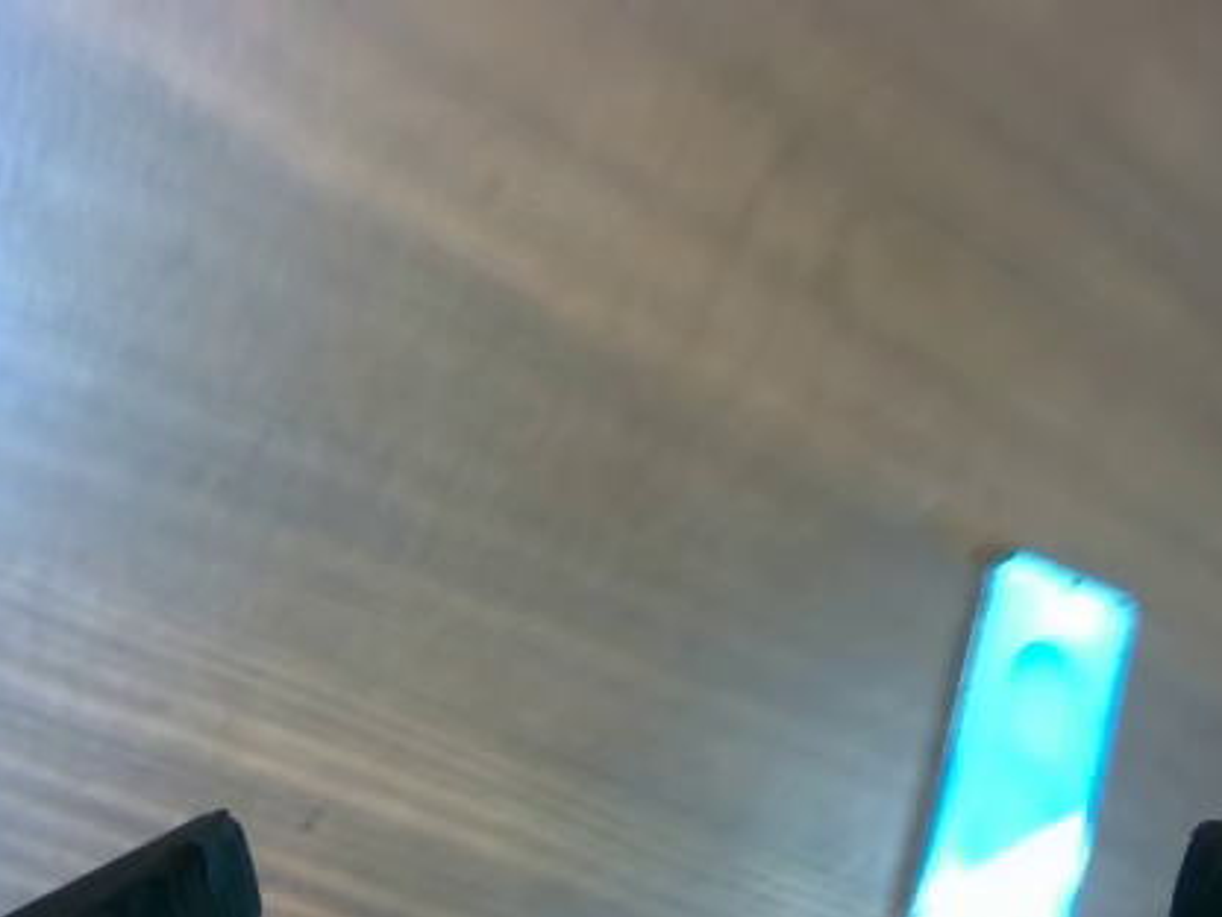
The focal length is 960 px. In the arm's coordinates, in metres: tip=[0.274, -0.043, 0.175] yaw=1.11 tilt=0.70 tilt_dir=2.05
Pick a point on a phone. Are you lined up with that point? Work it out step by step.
Phone: pixel (1053, 636)
Where the gripper would land if lowered vertically: (424, 706)
Error right in the picture ≈ 0.225 m
Error up in the picture ≈ 0.020 m
Picture right, in the arm's axes = (cos(yaw), sin(yaw)) = (cos(1.11), sin(1.11)) = (0.445, 0.896)
Picture up, in the arm's axes = (-sin(yaw), cos(yaw)) = (-0.896, 0.445)
Move = error right × picture right + error up × picture up = 0.225 × (0.445, 0.896) + 0.020 × (-0.896, 0.445) = (0.082, 0.210) m
Target = tip + move = (0.274, -0.043) + (0.082, 0.210) = (0.356, 0.167) m
Distance to move = √(0.082² + 0.210²) = 0.225 m
Lined up (within 0.02 m)? 0.225 ≥ 0.02, so no
